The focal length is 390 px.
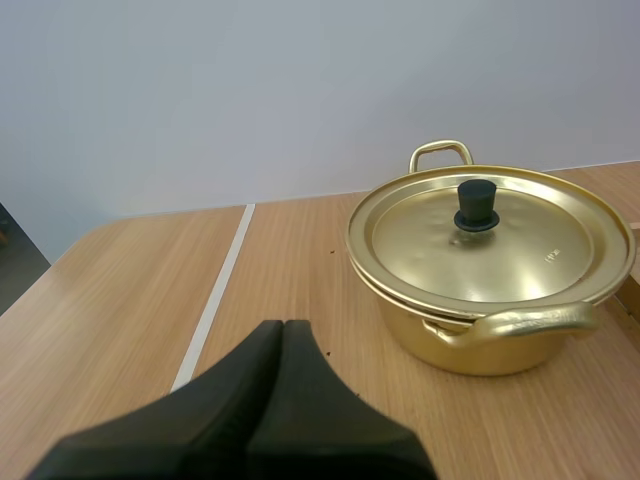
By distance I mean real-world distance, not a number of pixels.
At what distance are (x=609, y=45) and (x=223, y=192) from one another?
0.432 meters

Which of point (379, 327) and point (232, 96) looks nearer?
point (379, 327)

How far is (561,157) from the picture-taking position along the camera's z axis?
43.5 centimetres

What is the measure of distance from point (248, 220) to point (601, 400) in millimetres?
361

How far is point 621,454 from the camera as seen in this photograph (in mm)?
198

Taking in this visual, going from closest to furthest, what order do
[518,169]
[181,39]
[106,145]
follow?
[518,169] < [181,39] < [106,145]

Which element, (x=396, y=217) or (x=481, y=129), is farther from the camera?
(x=481, y=129)

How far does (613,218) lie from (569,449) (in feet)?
0.454

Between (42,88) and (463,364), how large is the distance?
49.0 cm

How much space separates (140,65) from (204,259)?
0.210m

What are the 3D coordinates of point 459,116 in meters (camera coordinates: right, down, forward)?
(0.141, -0.131, 0.413)

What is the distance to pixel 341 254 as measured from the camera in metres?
0.375

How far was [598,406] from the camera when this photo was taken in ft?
0.719

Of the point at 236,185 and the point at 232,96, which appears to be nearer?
the point at 232,96

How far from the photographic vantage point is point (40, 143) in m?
0.453

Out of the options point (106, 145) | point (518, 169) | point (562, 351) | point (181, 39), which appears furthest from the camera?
point (106, 145)

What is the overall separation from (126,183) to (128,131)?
72mm

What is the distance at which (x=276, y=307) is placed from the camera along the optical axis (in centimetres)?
32.9

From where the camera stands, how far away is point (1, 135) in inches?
17.69

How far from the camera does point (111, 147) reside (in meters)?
0.453

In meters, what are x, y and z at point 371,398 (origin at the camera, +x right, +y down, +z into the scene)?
(0.028, 0.101, 0.246)

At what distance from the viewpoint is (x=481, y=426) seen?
0.220m

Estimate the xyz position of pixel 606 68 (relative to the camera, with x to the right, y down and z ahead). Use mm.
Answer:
(274, -167, 377)
